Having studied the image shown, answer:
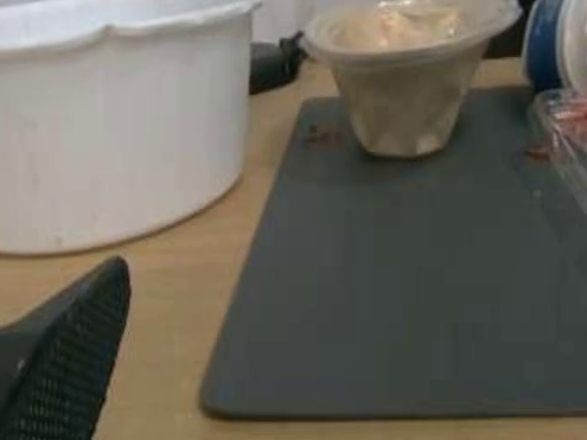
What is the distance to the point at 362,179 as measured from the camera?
0.38 m

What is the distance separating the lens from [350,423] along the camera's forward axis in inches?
7.70

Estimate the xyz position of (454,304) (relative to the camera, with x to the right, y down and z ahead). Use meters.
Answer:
(0.070, 0.027, 0.245)

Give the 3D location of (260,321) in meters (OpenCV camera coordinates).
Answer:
(-0.014, 0.033, 0.249)

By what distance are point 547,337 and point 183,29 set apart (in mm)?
207

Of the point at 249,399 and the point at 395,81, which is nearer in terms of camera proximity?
the point at 249,399

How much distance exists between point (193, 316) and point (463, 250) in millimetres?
132

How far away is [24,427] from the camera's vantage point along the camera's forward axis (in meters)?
0.08

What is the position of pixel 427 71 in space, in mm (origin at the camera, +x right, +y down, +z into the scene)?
(82, -67, 348)

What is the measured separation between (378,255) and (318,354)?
0.07 meters

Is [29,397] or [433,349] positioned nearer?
[29,397]

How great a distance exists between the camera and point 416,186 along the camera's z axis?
1.163ft

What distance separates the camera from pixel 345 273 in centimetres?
27.7

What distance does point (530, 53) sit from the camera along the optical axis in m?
0.49

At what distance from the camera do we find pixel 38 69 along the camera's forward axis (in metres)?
0.28

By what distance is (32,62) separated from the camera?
0.28m

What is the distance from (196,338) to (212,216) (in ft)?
0.39

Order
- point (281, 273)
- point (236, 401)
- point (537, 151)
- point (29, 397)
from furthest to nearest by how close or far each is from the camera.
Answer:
point (537, 151)
point (281, 273)
point (236, 401)
point (29, 397)

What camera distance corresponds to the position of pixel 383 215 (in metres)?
0.33

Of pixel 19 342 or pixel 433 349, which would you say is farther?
pixel 433 349

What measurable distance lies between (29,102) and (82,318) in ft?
0.74

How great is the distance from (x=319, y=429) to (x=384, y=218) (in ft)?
0.48

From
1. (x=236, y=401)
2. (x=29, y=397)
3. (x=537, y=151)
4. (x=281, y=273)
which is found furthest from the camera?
(x=537, y=151)
